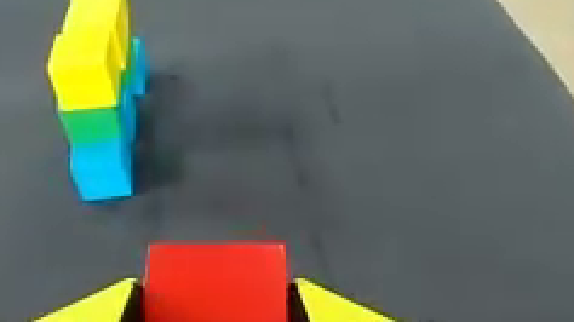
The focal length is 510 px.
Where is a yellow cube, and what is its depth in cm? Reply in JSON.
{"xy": [85, 69], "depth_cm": 24.2}
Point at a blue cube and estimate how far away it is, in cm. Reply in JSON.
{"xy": [102, 165], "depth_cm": 27.8}
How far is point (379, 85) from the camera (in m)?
0.343
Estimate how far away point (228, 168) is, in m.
0.299
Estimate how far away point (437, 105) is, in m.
0.325
